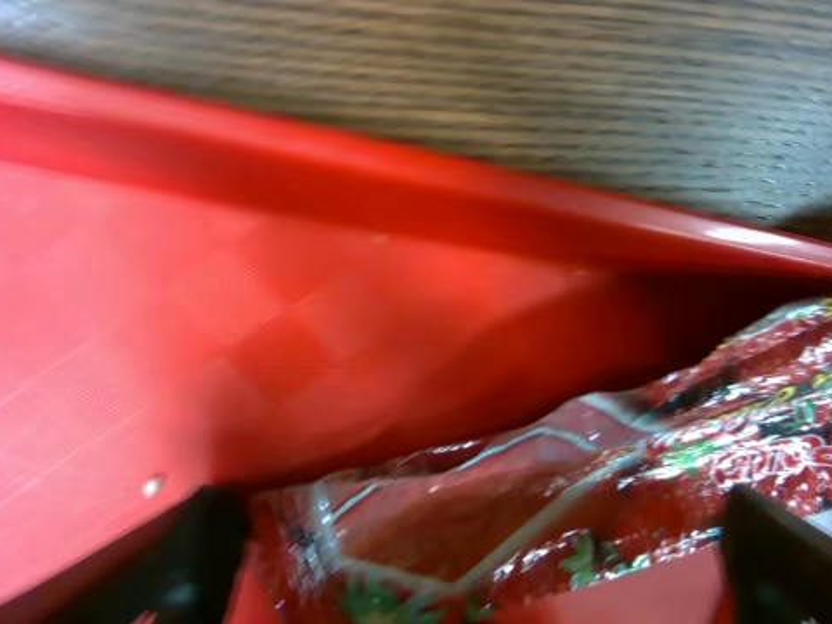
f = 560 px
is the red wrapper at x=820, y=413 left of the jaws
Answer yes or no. no
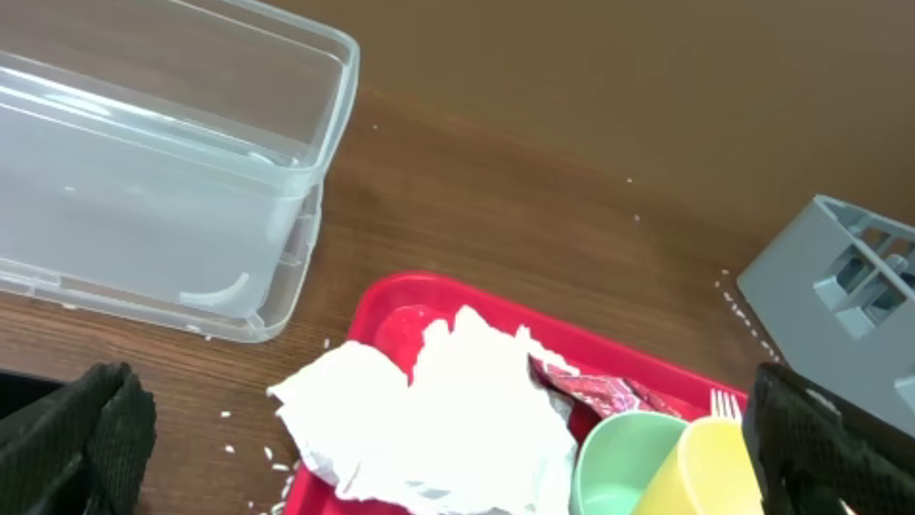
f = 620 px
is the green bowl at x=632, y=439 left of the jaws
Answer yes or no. no
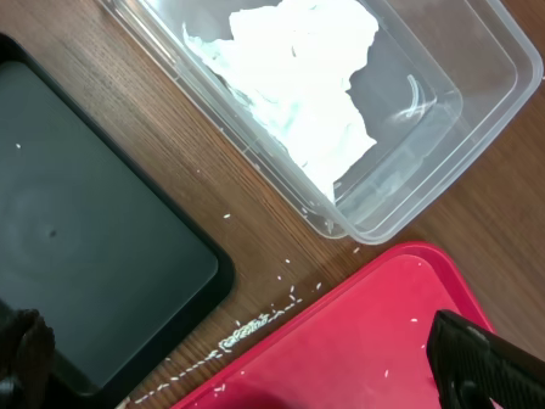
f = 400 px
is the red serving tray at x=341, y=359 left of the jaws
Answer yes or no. no
